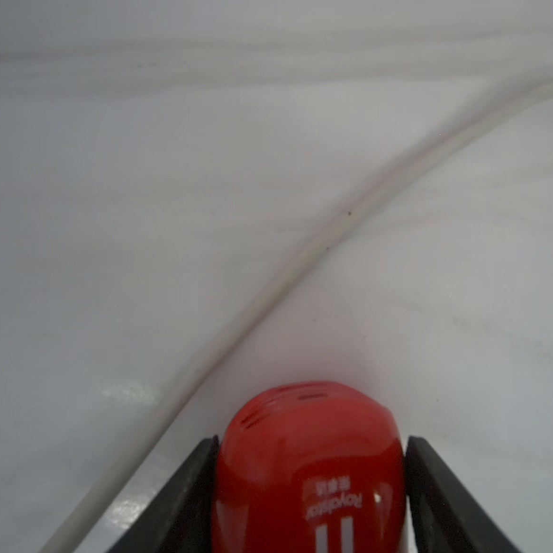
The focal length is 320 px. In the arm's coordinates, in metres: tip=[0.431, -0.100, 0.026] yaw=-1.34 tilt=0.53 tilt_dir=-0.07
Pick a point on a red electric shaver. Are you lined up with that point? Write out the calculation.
Red electric shaver: pixel (308, 482)
Where the gripper would land: (315, 457)
Gap right in the image ≈ -0.006 m
Gap up in the image ≈ 0.008 m (as if seen from straight overhead; perspective puts the point's pixel below the landing spot)
Image right, in the arm's axes = (cos(yaw), sin(yaw)) = (cos(-1.34), sin(-1.34)) = (0.229, -0.973)
Image up, in the arm's axes = (-sin(yaw), cos(yaw)) = (0.973, 0.229)
Move = gap right · image right + gap up · image up = -0.006 · (0.229, -0.973) + 0.008 · (0.973, 0.229) = (0.006, 0.008) m
New position = tip + move = (0.431, -0.100) + (0.006, 0.008) = (0.437, -0.092) m
Distance to move = √(0.006² + 0.008²) = 0.010 m
Lined up (within 0.02 m)? 0.010 < 0.02, so yes
